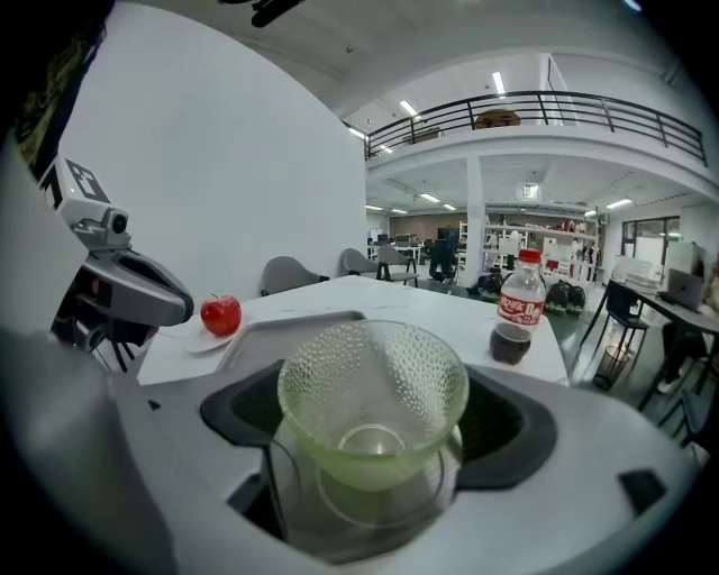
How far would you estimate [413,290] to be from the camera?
521 mm

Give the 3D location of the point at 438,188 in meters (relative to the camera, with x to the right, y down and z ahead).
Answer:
(2.151, -2.804, 4.344)

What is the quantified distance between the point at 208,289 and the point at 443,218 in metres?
6.447

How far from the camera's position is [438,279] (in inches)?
127.05

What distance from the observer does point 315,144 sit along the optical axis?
49.04 inches

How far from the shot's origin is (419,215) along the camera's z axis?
5.874m

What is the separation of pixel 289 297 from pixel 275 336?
250 millimetres

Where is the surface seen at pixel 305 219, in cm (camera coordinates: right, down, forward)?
(-51.1, -54.9, 134.8)

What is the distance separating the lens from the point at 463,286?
2.754m

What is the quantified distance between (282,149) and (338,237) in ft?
3.048

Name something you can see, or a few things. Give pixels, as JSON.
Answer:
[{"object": "cup", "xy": [373, 404]}]

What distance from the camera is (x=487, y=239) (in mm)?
2569

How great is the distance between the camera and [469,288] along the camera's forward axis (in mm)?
2571

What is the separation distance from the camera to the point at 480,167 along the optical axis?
6.984ft

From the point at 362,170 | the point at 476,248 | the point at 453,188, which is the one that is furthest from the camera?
the point at 453,188

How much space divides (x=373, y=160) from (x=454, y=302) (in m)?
4.265

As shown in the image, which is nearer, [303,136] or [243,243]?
[243,243]

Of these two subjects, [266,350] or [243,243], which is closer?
[266,350]
